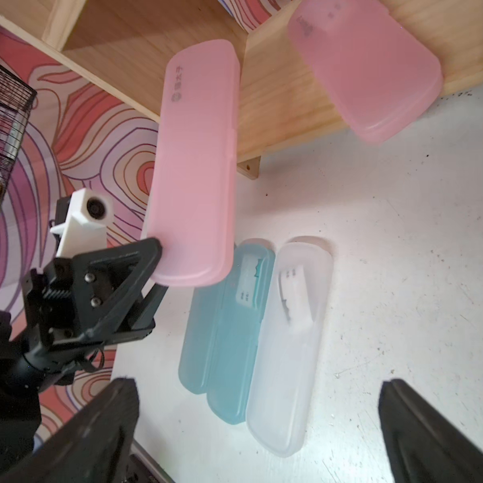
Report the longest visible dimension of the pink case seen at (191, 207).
225 mm
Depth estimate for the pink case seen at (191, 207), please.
231 mm
